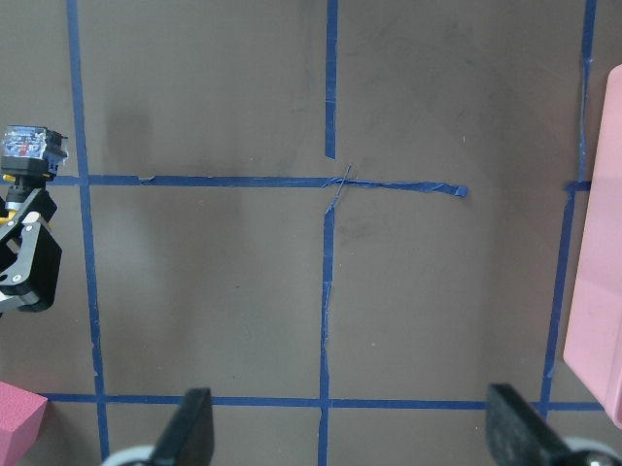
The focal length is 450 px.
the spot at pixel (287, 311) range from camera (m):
0.47
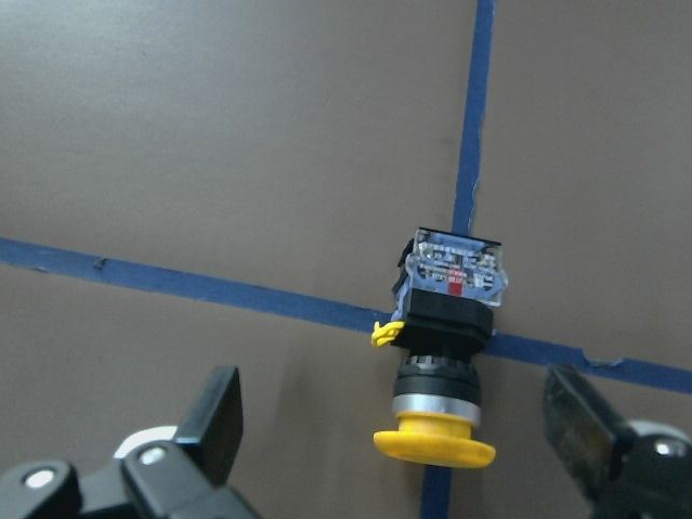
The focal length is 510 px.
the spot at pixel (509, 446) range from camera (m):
0.19
